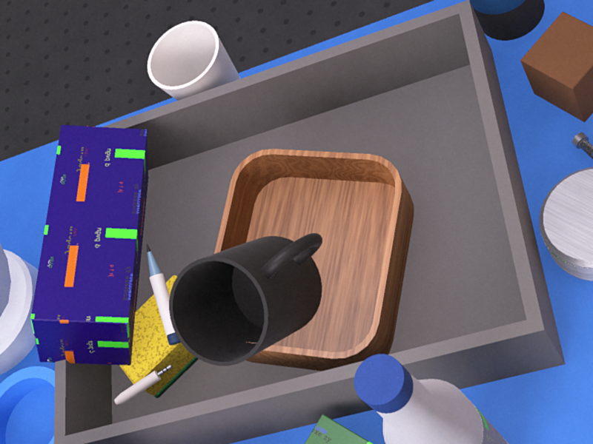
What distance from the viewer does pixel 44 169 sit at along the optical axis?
1123mm

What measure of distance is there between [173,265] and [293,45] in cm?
97.4

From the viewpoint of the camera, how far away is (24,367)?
3.351 feet

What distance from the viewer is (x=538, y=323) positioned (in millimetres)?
760

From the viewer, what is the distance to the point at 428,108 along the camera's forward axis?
96.2cm

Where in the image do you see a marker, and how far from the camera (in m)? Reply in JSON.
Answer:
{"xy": [161, 297], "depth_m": 0.908}

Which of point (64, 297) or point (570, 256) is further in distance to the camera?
point (64, 297)

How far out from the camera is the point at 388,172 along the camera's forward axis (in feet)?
2.90

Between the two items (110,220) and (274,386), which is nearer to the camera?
(274,386)

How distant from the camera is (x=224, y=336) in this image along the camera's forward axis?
846 mm

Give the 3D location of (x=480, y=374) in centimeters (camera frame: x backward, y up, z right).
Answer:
(-81.8, -11.4, 13.8)

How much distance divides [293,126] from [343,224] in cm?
14.0

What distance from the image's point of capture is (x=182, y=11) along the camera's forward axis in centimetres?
204.9

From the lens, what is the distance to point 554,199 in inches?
33.08

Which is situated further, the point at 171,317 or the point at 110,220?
the point at 110,220

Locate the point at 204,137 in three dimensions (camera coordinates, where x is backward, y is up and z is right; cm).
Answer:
(-102.3, 7.9, -8.6)

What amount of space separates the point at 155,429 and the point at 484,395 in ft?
0.84

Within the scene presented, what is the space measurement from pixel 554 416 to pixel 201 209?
0.38m

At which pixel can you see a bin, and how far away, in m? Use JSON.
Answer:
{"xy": [346, 252], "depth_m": 0.904}
